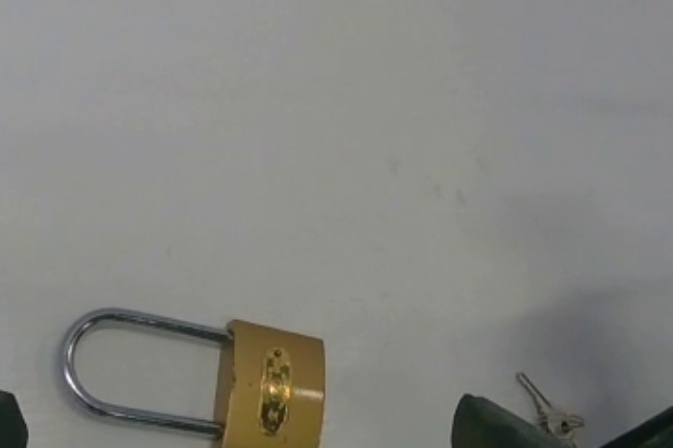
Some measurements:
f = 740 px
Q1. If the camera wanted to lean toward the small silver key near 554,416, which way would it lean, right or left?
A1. right

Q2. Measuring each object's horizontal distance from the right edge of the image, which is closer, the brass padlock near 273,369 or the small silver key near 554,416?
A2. the small silver key

